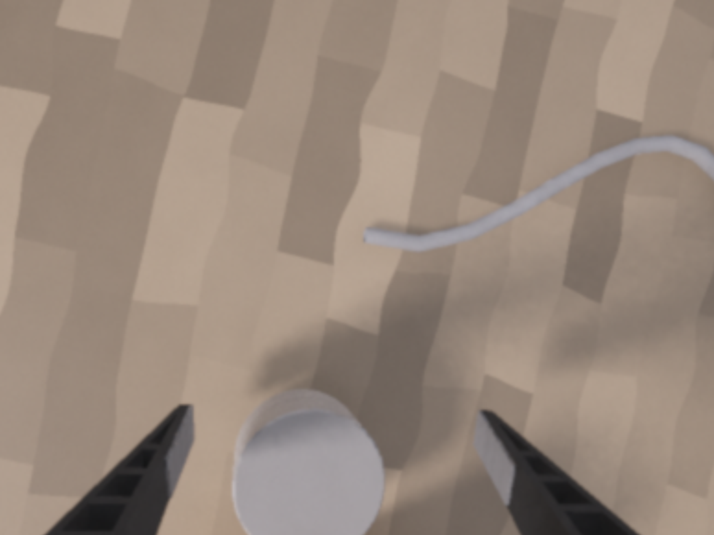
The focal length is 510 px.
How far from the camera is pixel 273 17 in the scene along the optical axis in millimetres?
191

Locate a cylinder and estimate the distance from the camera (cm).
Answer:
(305,476), 15.6 cm

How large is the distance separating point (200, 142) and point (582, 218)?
153mm

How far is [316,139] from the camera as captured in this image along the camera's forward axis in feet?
0.63

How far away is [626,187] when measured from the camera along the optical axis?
0.22m

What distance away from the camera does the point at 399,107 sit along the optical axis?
0.658 feet

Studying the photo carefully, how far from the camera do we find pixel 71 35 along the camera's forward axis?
6.90 inches

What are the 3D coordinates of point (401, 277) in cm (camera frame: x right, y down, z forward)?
(1.6, 0.4, 19.9)

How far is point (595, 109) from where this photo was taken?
0.22 m

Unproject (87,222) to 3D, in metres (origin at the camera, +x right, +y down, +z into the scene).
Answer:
(-0.096, -0.016, 0.174)

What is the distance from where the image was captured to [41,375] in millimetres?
168

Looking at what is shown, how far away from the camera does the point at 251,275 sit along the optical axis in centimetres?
18.6
